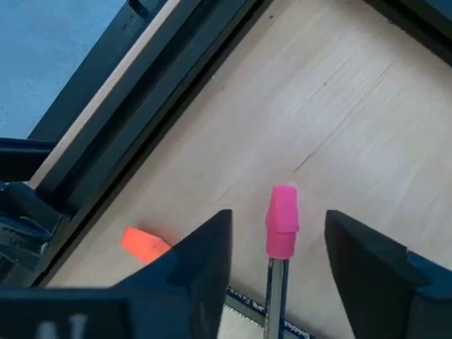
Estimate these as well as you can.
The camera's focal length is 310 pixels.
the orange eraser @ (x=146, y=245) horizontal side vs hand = left
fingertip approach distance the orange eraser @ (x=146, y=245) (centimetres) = 1.3
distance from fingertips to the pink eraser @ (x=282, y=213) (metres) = 0.003
